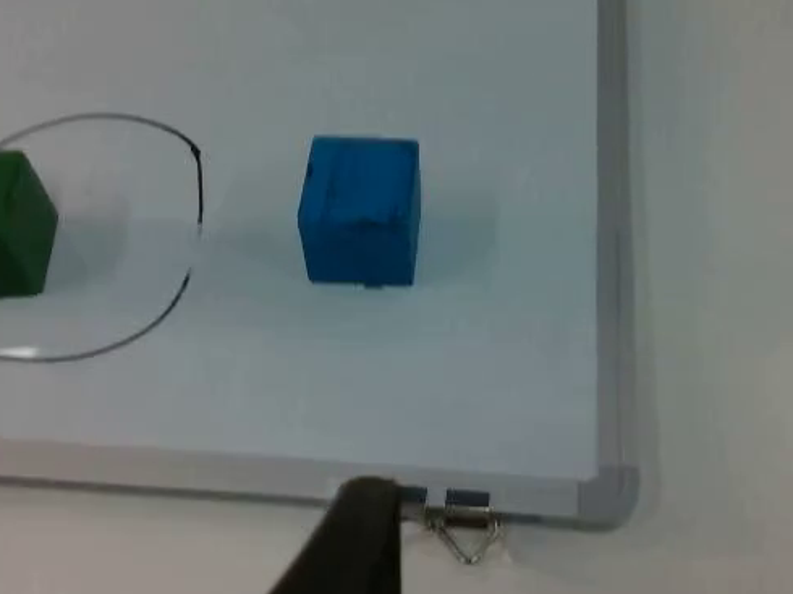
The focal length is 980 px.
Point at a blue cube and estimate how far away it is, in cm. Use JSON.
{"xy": [358, 211], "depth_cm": 41.6}
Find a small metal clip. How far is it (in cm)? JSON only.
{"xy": [462, 530], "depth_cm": 38.7}
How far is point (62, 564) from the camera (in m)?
0.385
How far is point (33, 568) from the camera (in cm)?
38.4
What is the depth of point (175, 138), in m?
0.518
